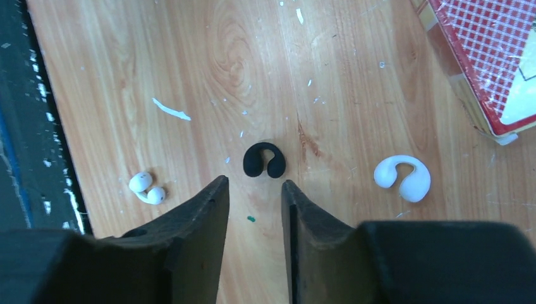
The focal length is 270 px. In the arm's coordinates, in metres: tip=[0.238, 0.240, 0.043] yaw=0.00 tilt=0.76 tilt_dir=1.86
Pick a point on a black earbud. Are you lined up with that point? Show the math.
Black earbud: pixel (253, 161)
Where the gripper would land if lowered vertically: (265, 174)
Error right in the picture ≈ -0.007 m
Error up in the picture ≈ 0.008 m
Picture right, in the arm's axes = (cos(yaw), sin(yaw)) = (cos(0.00), sin(0.00)) = (1.000, 0.000)
Picture up, in the arm's axes = (-sin(yaw), cos(yaw)) = (0.000, 1.000)
Move = error right × picture right + error up × picture up = -0.007 × (1.000, 0.000) + 0.008 × (0.000, 1.000) = (-0.007, 0.008) m
Goal = tip + move = (0.238, 0.240) + (-0.007, 0.008) = (0.231, 0.248) m
Distance to move = √((-0.007)² + 0.008²) = 0.011 m
Lined up (within 0.02 m)? 0.011 < 0.02, so yes
